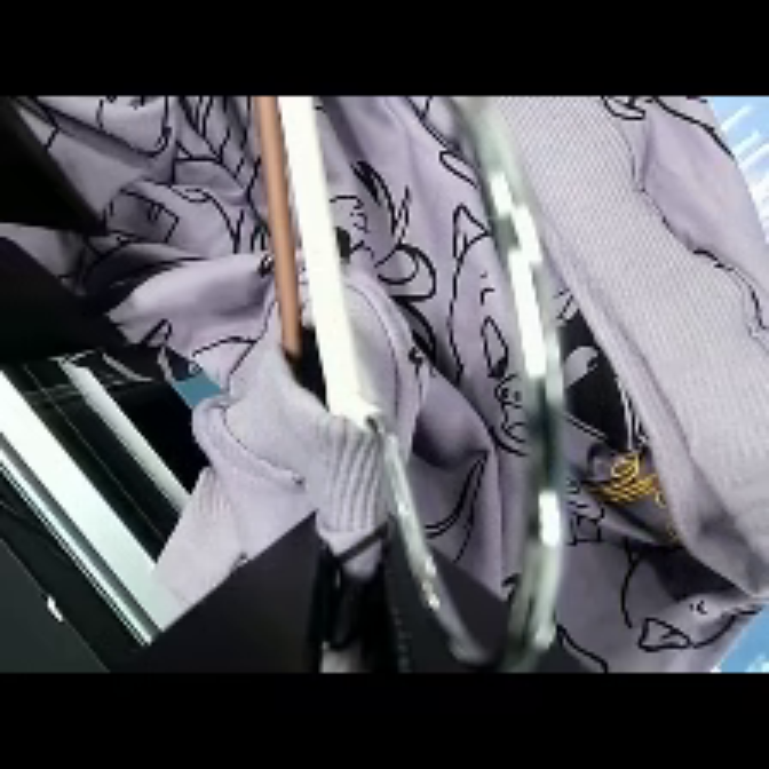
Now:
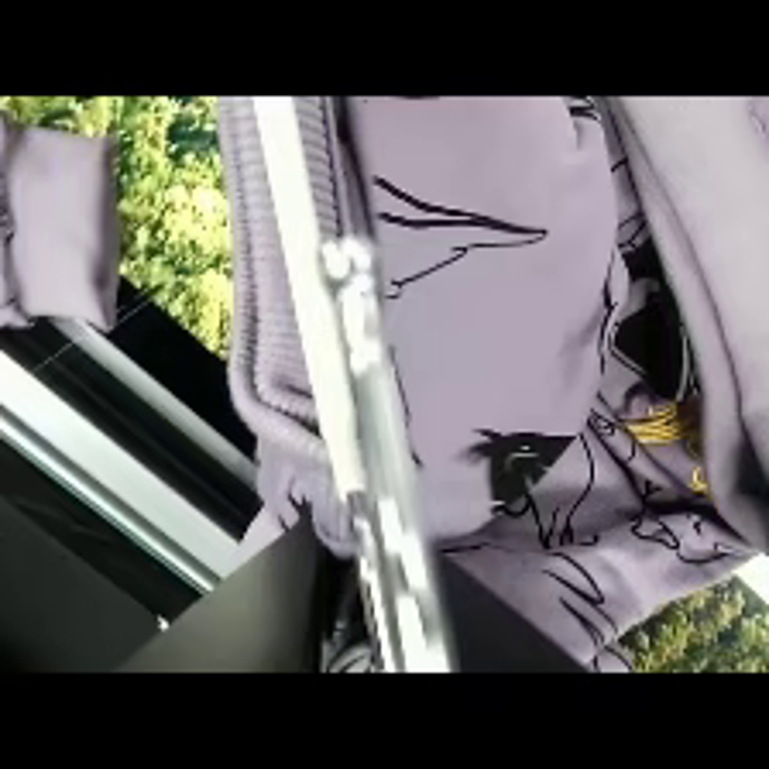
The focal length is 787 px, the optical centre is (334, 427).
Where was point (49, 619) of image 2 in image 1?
out of view
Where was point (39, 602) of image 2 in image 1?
out of view
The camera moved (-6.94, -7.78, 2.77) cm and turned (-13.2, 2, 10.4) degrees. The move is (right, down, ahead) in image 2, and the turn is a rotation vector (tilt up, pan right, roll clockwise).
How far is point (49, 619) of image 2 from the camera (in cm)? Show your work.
Match in image 1: out of view, so can't triangulate
Depth by eye ≈ 43.4 cm
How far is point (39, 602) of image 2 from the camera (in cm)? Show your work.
Match in image 1: out of view, so can't triangulate
Depth by eye ≈ 43.0 cm
